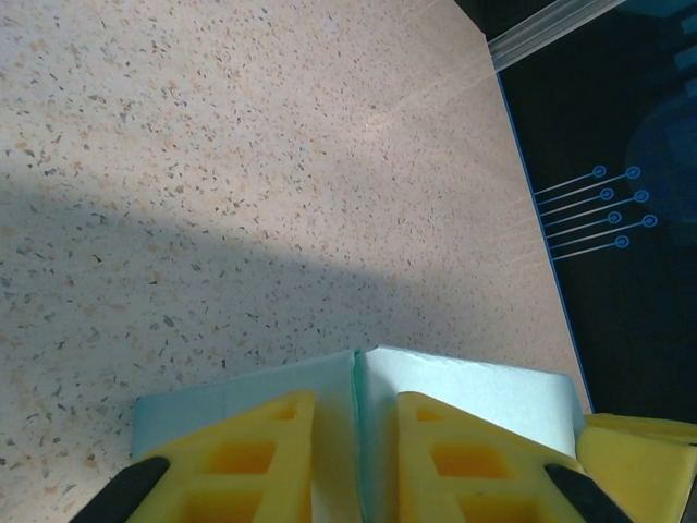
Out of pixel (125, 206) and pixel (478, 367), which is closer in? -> Pretty sure it's pixel (478, 367).
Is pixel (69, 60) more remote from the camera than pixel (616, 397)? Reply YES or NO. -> NO.
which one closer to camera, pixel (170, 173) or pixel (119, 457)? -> Pixel (119, 457), I think.
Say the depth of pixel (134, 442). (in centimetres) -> Approximately 14.2cm.
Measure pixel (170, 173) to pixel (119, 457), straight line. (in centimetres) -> 11.2cm
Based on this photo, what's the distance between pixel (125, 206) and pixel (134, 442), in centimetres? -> It's about 8.7cm.
